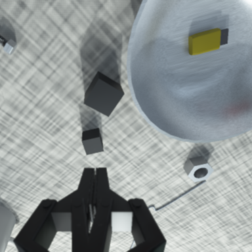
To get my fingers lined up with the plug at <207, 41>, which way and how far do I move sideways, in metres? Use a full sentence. The lateral shift required before the jaws line up with the plug at <207, 41> is 0.104 metres to the right.
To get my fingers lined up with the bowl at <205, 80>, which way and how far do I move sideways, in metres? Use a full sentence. The lateral shift required before the jaws line up with the bowl at <205, 80> is 0.118 metres to the right.
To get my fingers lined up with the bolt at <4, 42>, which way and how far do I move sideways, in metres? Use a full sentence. The lateral shift required before the jaws line up with the bolt at <4, 42> is 0.091 metres to the left.
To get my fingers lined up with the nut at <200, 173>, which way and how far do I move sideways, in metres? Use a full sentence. The lateral shift required before the jaws line up with the nut at <200, 173> is 0.146 metres to the right.
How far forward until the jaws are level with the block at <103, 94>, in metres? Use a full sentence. The approach depth from the fingertips to the block at <103, 94> is about 0.090 metres.
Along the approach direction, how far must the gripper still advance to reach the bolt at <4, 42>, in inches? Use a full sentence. Moving straight along its axis, the tool tip reaches the level of the bolt at <4, 42> after 4.1 inches.
